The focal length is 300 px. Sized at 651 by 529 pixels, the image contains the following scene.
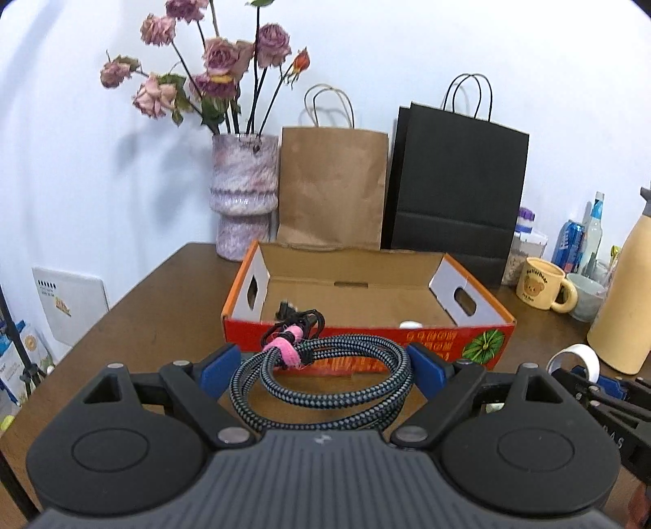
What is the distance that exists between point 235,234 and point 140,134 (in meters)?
0.38

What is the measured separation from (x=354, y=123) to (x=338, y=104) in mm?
53

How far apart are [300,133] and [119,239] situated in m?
0.57

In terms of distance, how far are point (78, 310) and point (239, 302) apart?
2.939ft

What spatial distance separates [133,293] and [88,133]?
21.38 inches

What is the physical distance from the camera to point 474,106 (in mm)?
536

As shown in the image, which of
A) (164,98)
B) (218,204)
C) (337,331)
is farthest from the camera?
(218,204)

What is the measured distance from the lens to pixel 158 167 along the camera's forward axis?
61.9 cm

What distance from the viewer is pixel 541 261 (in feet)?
1.78

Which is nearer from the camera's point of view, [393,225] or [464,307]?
[464,307]

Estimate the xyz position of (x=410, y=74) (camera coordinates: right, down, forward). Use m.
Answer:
(0.180, -0.411, 0.517)

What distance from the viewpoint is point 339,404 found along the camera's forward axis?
0.350 feet

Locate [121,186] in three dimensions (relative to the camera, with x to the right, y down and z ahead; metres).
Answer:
(-0.524, -0.220, 0.637)

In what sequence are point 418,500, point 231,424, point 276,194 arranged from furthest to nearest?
1. point 276,194
2. point 231,424
3. point 418,500

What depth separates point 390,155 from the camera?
0.59m

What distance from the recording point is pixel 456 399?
0.07 metres

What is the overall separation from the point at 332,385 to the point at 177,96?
20.14 inches

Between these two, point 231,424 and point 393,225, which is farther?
point 393,225

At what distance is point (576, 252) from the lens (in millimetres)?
593

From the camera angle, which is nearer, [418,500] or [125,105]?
[418,500]

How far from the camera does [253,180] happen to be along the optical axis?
0.51 meters

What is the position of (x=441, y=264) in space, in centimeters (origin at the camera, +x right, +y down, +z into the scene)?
(21.0, -1.3, 51.5)

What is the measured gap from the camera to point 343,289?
0.51 metres
